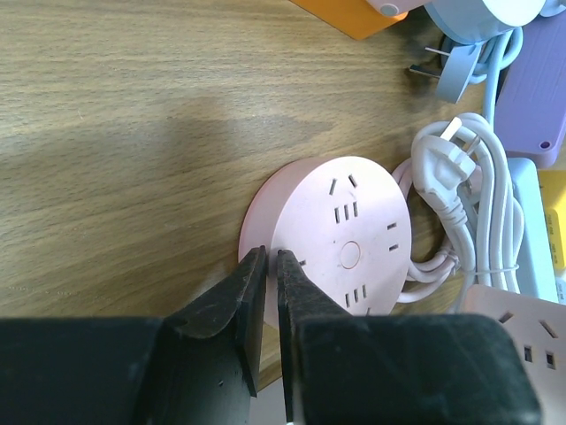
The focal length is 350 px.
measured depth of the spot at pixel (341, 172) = 7 in
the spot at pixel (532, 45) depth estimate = 11 in
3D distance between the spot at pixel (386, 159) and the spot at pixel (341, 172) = 3 in
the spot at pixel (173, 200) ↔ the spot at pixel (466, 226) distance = 7 in
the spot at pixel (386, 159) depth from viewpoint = 9 in
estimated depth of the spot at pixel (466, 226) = 9 in
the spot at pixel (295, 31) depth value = 7 in
